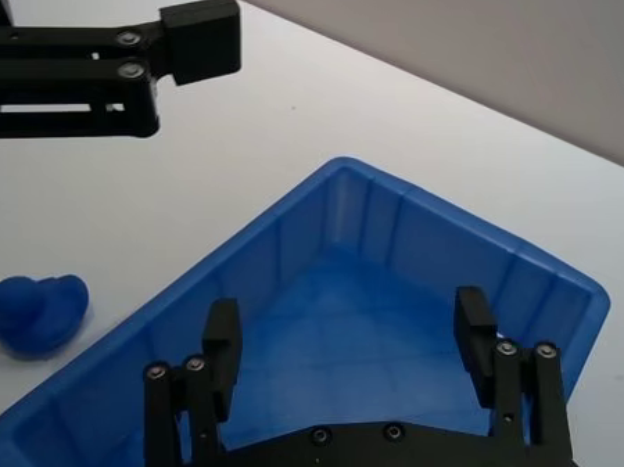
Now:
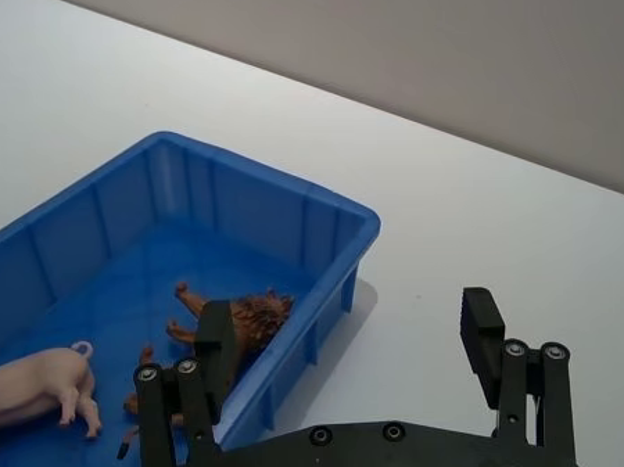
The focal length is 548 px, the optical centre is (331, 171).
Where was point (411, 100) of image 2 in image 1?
[584, 126]
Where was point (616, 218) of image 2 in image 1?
out of view
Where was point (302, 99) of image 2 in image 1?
[459, 113]
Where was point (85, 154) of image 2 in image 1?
[237, 160]
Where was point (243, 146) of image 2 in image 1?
[402, 165]
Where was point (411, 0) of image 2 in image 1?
[608, 17]
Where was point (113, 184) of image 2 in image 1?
[295, 217]
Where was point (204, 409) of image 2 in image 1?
on the gripper
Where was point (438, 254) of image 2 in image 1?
out of view
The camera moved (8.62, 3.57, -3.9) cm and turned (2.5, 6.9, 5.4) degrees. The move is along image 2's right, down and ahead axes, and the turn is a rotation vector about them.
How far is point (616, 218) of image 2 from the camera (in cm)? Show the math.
Match in image 1: out of view, so can't triangulate
Depth: about 46.6 cm
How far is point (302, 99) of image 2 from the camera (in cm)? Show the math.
Match in image 1: (459, 113)
Lens distortion: small
With the camera's turn undone = (459, 113) rotated by (-2.5, -6.9, -5.4) degrees = (386, 130)
Disparity in x = 386 - 302 = 84 px
Pixels from centre = 386 - 331 = 55 px
Depth = (focal length * move right - pixels from centre * move ahead) / disparity = (548 * 8.62 - 55 * (-3.9)) / 84 = (4723.76 - (-214.5)) / 84 = 4938.26 / 84 = 58.8 cm
